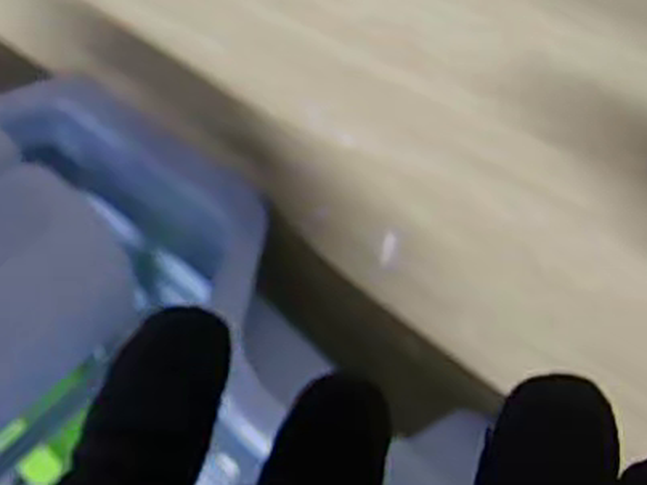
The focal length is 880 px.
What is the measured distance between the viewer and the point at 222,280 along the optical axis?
284mm

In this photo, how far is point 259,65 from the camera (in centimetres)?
25.7

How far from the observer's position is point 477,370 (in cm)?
28.2

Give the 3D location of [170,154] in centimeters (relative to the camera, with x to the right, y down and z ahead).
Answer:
(-5.5, -3.1, 31.5)

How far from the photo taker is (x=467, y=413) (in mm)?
295

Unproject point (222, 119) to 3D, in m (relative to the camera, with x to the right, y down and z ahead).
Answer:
(-0.034, -0.039, 0.290)

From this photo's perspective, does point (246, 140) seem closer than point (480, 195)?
No

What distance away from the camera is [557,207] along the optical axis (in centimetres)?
21.5

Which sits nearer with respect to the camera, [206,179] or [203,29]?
[203,29]

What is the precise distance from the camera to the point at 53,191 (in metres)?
0.270

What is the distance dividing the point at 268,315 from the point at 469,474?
84 mm

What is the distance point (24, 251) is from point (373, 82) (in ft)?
0.358

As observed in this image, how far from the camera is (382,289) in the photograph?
288 millimetres

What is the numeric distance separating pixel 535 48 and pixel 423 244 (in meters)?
0.079

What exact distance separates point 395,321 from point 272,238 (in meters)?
0.055

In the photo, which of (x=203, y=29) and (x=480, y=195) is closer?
(x=480, y=195)

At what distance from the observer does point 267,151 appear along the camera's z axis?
0.284 metres
